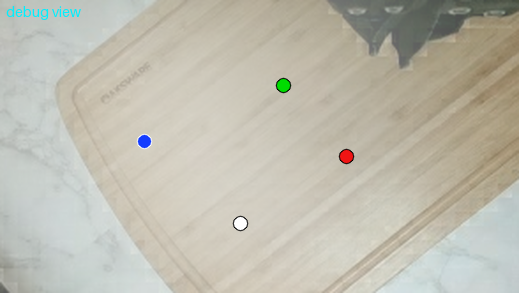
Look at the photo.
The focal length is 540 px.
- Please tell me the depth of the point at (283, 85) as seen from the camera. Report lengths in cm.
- 44.5 cm
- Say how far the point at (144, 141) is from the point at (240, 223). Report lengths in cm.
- 10.4 cm
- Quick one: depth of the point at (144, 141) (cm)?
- 45.3 cm
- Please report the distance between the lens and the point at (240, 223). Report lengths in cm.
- 43.6 cm
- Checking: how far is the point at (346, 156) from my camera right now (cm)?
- 43.4 cm
